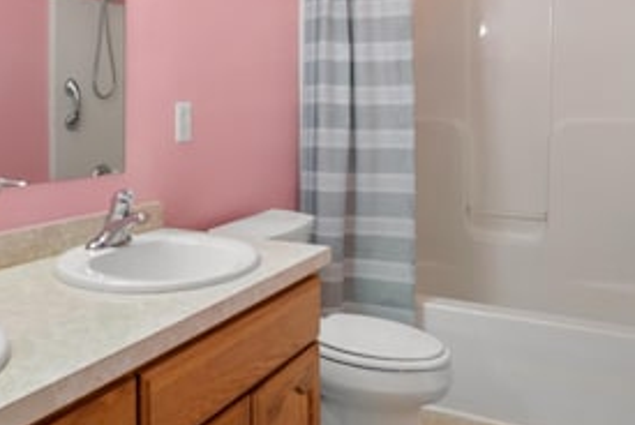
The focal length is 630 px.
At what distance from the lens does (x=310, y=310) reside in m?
1.57

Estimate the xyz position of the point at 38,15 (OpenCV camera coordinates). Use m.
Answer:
(-0.66, -0.46, 1.37)

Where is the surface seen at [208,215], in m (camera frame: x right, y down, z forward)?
(-0.37, 0.00, 2.08)

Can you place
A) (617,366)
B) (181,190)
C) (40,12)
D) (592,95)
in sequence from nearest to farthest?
(40,12) < (181,190) < (617,366) < (592,95)

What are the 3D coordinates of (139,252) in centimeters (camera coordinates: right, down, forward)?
(-45, 10, 157)

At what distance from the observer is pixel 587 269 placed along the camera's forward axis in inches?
121

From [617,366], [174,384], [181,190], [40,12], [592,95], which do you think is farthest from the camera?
[592,95]

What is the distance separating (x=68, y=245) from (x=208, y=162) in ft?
2.20

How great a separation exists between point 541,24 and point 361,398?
6.32 ft

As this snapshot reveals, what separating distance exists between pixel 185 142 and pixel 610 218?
1.99 metres

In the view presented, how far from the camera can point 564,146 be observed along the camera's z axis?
304cm

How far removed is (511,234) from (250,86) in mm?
1537

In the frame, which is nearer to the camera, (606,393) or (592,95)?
(606,393)

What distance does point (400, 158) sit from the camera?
2528mm

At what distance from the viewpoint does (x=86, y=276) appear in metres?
1.23

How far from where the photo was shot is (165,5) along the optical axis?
175 cm

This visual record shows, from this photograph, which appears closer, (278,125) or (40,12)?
(40,12)

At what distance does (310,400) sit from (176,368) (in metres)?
0.59

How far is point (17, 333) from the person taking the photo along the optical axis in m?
0.96

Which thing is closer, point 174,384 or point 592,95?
point 174,384

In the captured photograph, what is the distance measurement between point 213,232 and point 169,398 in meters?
0.91

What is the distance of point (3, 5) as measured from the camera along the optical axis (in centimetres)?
128

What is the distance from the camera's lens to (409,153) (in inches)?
99.1
